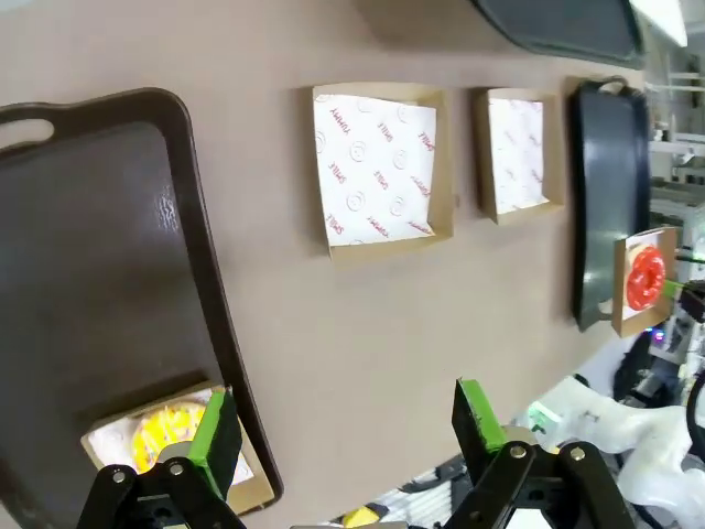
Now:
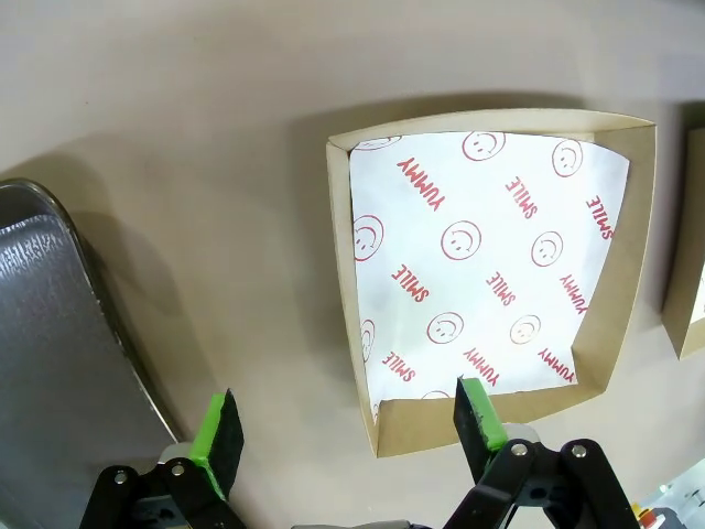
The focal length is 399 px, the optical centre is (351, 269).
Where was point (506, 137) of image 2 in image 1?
[376, 101]
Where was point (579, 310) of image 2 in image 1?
[425, 195]
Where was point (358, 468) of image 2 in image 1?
[314, 315]
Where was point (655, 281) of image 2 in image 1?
[470, 185]
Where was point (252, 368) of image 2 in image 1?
[254, 225]
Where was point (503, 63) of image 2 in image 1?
[373, 71]
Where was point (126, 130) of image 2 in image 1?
[204, 83]
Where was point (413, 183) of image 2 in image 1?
[336, 121]
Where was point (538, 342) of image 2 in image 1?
[406, 214]
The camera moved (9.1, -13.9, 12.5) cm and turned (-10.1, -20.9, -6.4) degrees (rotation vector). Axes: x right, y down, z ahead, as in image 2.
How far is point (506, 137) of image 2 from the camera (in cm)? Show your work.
In image 1: (376, 101)
Lens distortion: too large to triangulate
Depth by eye ≈ 14.6 cm
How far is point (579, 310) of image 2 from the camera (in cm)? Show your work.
In image 1: (425, 195)
Lens distortion: too large to triangulate
Depth by eye ≈ 18.8 cm
